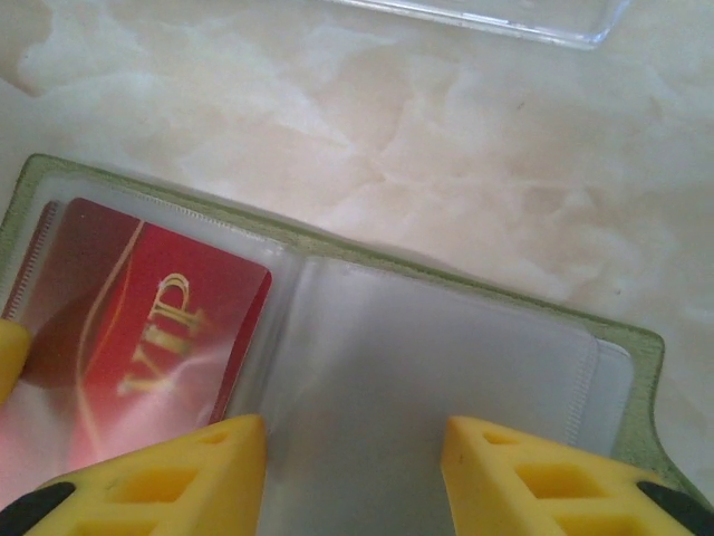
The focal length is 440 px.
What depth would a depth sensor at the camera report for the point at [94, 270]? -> about 10.8 centimetres
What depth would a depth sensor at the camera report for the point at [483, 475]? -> about 7.2 centimetres
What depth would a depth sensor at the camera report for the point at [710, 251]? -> about 9.8 centimetres
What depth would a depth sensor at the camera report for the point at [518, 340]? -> about 10.0 centimetres
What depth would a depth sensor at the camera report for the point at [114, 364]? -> about 10.4 centimetres
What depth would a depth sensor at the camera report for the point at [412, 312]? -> about 10.2 centimetres
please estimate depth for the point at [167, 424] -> about 10.2 centimetres
